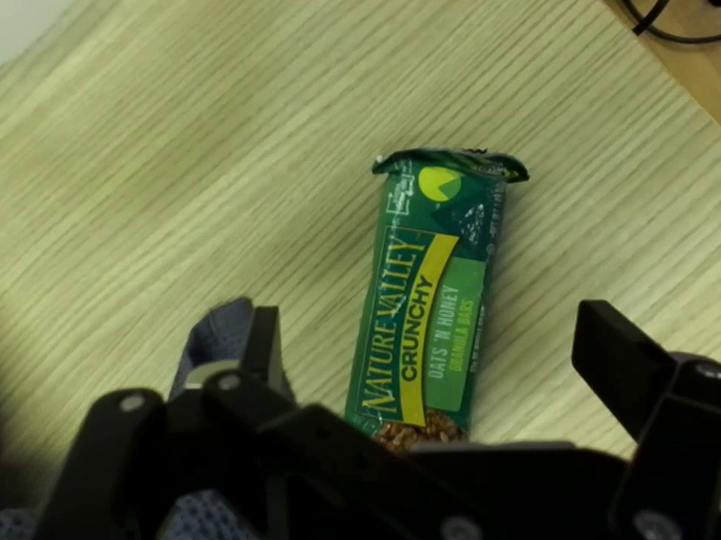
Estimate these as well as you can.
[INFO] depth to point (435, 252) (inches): 7.6
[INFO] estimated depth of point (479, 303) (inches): 7.6
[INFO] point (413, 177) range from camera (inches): 7.7
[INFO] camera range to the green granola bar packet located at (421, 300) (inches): 7.6
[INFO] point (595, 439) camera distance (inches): 8.4
